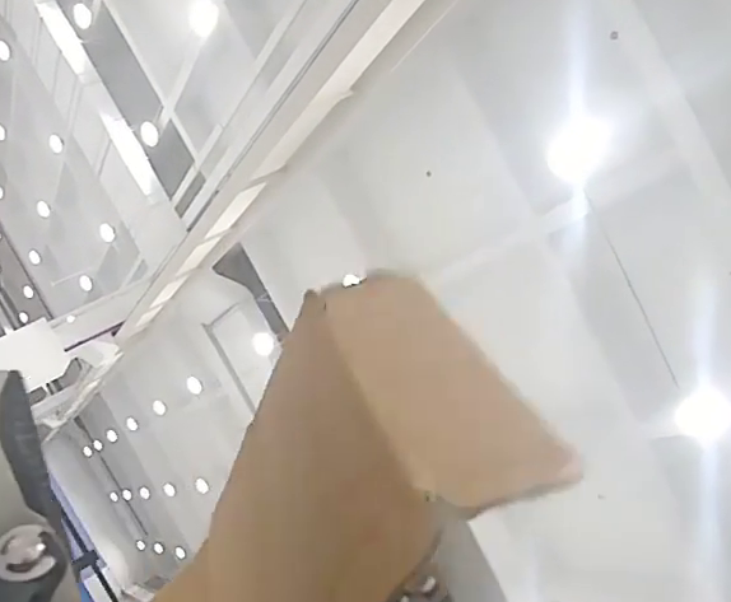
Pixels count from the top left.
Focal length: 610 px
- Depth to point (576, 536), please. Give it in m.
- I'd say 5.17 m.
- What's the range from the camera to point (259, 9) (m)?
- 5.01 m from the camera.
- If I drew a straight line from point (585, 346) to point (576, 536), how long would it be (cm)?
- That's roughly 162 cm.
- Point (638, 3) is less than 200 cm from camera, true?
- No.
